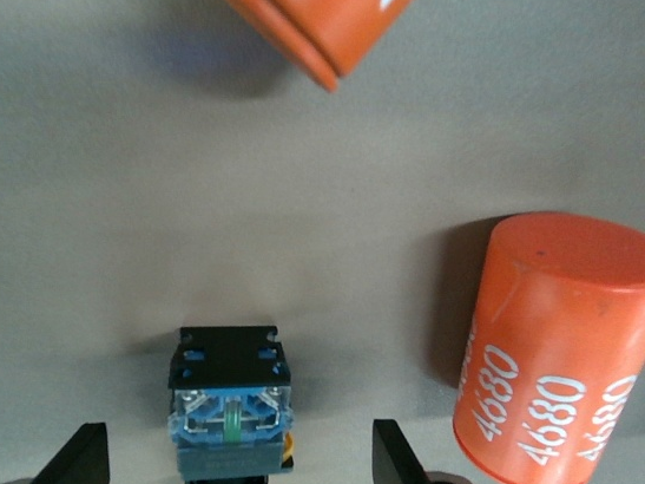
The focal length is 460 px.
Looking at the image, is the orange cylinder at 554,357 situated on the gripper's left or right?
right
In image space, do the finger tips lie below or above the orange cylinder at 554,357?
below
